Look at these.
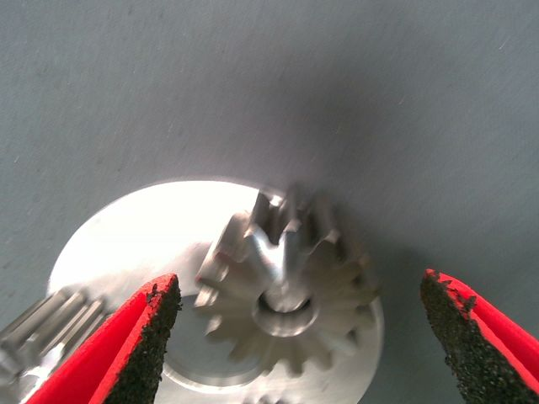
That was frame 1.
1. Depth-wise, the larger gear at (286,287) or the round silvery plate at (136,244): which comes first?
larger gear
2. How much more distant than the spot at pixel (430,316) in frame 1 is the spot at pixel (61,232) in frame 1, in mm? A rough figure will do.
20
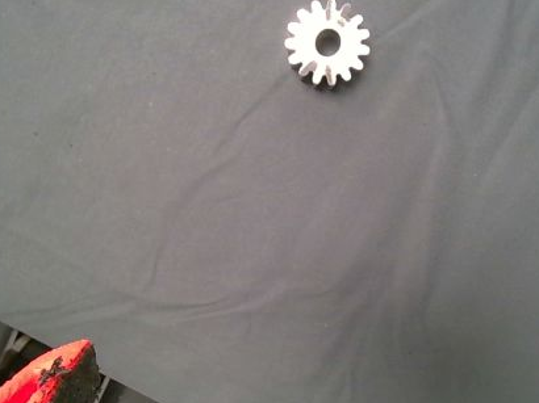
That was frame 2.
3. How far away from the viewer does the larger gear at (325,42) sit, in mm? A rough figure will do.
322
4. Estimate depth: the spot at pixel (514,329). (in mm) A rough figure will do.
357
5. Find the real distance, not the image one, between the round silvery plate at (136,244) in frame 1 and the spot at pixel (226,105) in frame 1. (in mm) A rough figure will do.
58
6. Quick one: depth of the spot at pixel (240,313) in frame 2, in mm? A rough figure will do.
369
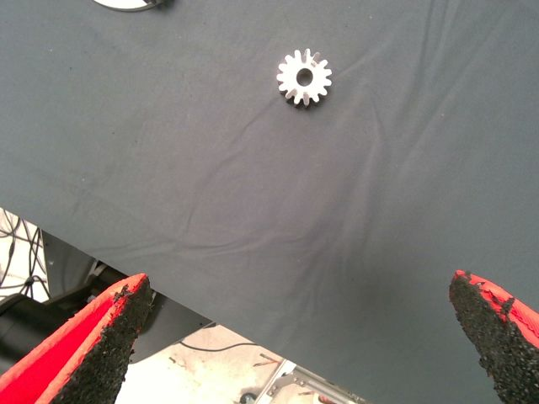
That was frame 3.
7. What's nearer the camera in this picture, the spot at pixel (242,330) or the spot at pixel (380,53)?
spot at pixel (380,53)
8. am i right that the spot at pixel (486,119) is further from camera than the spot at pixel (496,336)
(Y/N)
Y.
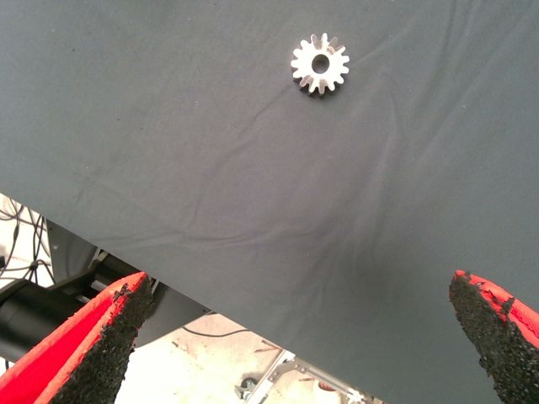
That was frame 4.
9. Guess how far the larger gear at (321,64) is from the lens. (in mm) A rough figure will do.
297
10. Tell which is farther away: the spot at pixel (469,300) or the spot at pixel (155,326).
spot at pixel (155,326)
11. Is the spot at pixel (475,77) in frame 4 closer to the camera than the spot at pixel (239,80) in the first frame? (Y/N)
N.
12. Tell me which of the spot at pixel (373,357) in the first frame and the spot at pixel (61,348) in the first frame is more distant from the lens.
spot at pixel (373,357) in the first frame
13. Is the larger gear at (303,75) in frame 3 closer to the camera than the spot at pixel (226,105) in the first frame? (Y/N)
N.
